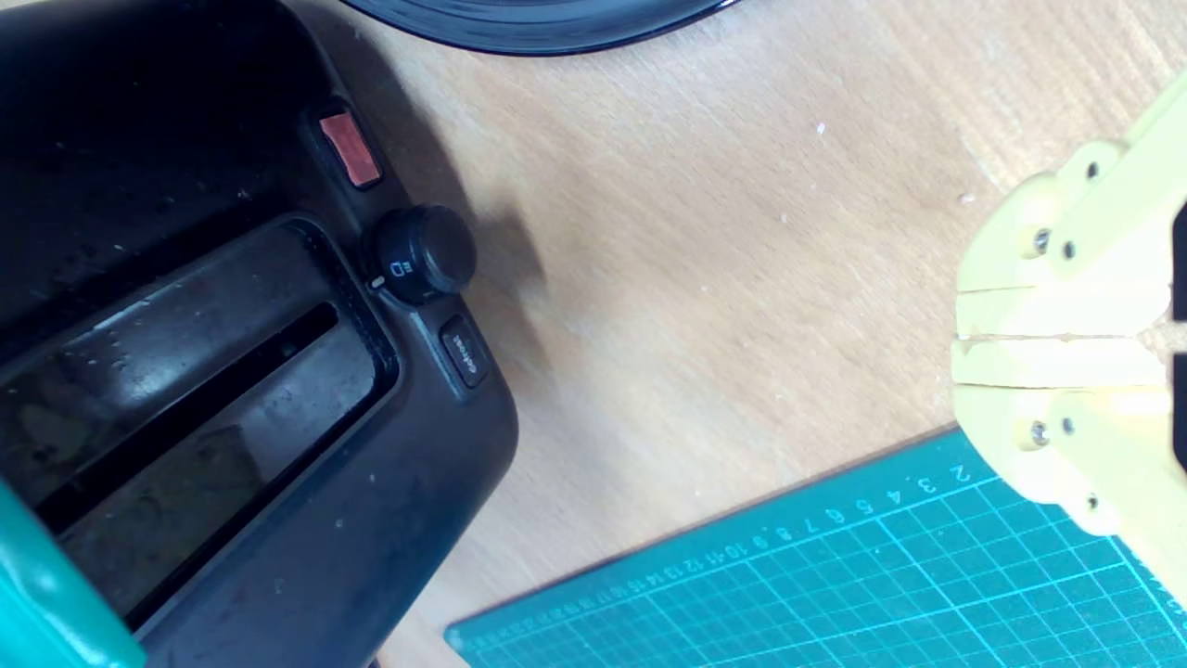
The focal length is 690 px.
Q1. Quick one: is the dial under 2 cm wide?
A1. no

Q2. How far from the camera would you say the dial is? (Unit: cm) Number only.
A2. 24.8

